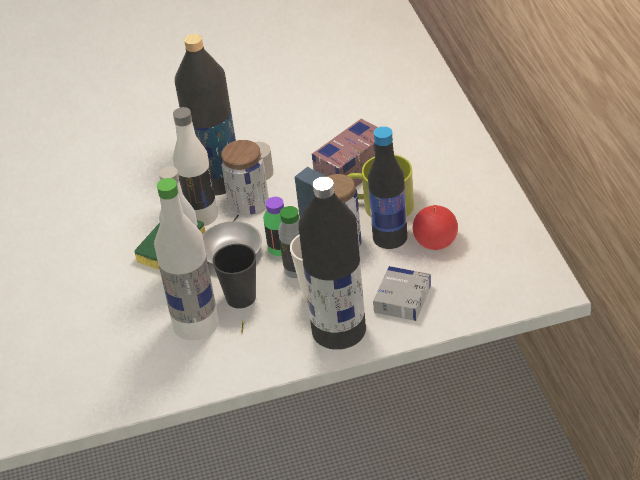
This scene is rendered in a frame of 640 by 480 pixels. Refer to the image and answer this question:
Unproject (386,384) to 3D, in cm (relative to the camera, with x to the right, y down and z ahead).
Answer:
(14.7, 32.0, 309.3)

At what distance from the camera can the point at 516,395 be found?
3.039 m

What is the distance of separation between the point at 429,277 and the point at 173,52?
34.29 inches

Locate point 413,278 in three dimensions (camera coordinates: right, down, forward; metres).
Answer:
(0.153, 0.063, 2.283)

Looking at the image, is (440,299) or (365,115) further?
(365,115)

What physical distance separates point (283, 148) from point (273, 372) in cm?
55.5

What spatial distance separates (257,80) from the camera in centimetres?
276.5

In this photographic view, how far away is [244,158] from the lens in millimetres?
2400

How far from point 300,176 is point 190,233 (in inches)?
12.61

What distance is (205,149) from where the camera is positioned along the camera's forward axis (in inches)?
94.16

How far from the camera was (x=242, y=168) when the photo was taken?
2397 mm

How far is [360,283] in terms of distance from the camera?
7.096ft

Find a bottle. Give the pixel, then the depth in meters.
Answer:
[206, 103], 2.380 meters

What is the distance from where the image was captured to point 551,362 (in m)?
2.921

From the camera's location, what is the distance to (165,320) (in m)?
2.300

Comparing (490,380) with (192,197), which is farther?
(490,380)

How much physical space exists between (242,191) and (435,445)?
0.832 metres

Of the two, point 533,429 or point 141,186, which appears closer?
point 141,186
